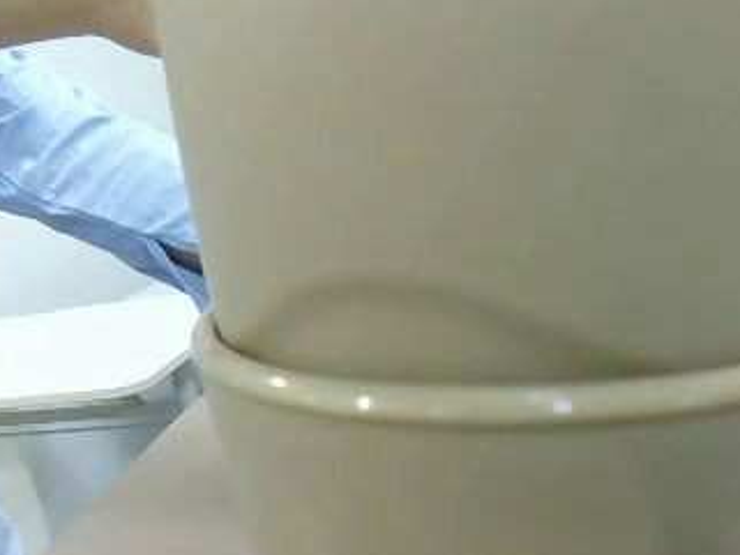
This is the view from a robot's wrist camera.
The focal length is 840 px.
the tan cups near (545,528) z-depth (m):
0.058
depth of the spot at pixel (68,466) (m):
2.196
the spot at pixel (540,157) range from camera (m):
0.053
